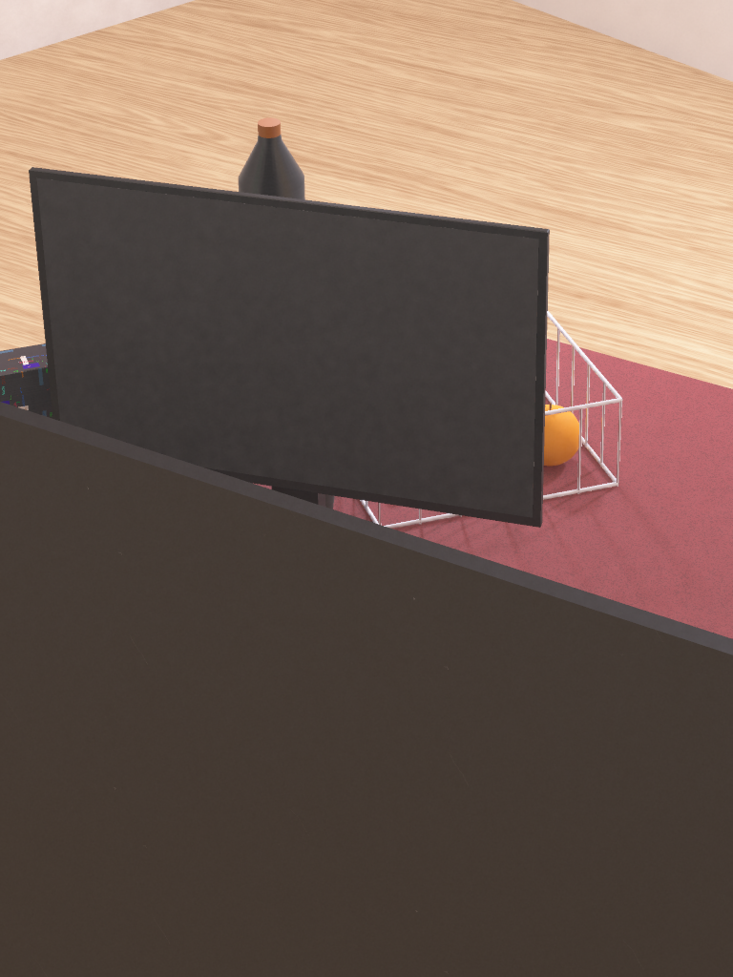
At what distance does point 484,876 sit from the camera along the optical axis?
2188 mm

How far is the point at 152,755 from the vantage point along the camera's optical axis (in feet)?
7.764

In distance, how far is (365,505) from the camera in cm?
294.4

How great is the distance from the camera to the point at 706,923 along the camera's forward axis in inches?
81.26

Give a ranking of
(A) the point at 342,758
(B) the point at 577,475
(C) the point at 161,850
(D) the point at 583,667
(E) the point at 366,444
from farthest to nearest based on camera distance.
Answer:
(B) the point at 577,475
(E) the point at 366,444
(C) the point at 161,850
(A) the point at 342,758
(D) the point at 583,667

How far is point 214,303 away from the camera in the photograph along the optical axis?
2.610 meters

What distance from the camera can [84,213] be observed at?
102.42 inches

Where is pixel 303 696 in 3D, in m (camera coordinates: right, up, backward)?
(-0.057, -0.190, -2.209)

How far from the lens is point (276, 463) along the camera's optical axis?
105.99 inches

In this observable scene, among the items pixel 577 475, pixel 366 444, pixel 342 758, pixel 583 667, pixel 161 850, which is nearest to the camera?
pixel 583 667

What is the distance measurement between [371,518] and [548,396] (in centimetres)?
36.9

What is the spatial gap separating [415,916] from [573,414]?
36.17 inches

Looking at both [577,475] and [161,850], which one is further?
[577,475]

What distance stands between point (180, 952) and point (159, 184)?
2.621 feet

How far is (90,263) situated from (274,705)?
632mm

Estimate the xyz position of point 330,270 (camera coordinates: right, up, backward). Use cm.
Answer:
(-3.7, 22.8, -254.4)

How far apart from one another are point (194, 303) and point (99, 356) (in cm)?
14.3

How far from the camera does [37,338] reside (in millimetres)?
4804

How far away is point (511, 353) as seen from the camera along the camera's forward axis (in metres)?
2.528

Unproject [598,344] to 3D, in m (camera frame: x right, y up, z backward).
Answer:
(0.453, 0.280, -4.740)

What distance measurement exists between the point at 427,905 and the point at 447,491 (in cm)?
54.9

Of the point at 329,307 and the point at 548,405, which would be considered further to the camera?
the point at 548,405
